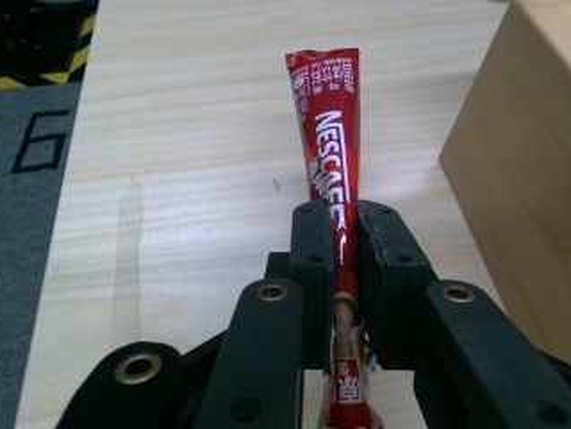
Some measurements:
**Question:** The spot at (488, 281) or the spot at (109, 172), farther from camera?
**Answer:** That's the spot at (109, 172).

**Question:** how far away is the spot at (150, 310) from the camera in this shot
**Answer:** 14.1 cm from the camera.

**Question:** In terms of distance to the camera, which is greater: the spot at (116, 272) or the spot at (545, 274)?
**Answer:** The spot at (116, 272) sits farther back.

**Question:** Depth of the spot at (124, 313) from the viewer?
**Answer:** Close to 14.0 cm.

**Question:** The spot at (170, 72) — depth?
**Answer:** It's about 20.7 cm away.

**Question:** need distance the spot at (116, 272) to the spot at (488, 281)
**Answer:** 13.8 cm or so.

